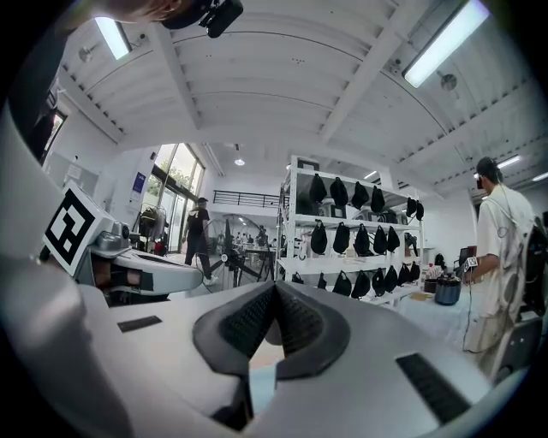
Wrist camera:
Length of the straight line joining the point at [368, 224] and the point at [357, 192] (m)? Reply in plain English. Around 0.3 m.
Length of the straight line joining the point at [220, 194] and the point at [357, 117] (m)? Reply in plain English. Around 7.0 m.
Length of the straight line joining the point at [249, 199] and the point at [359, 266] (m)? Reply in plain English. Around 6.6 m.
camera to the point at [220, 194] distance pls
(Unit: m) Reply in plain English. Its depth is about 6.9 m.
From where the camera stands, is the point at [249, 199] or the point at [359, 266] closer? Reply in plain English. The point at [359, 266] is in front.
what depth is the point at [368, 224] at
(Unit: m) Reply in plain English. The point at [368, 224] sits about 1.1 m away.
